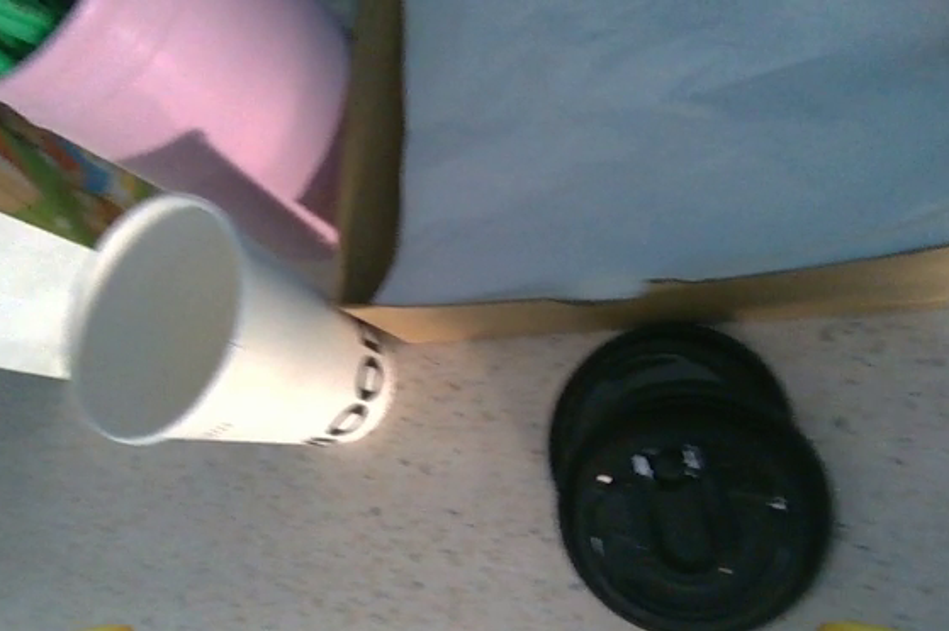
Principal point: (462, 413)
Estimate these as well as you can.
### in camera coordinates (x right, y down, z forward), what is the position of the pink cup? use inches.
-4.2, -4.3, 8.5

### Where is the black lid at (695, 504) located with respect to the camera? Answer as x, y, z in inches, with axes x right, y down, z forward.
2.9, 1.1, 8.2

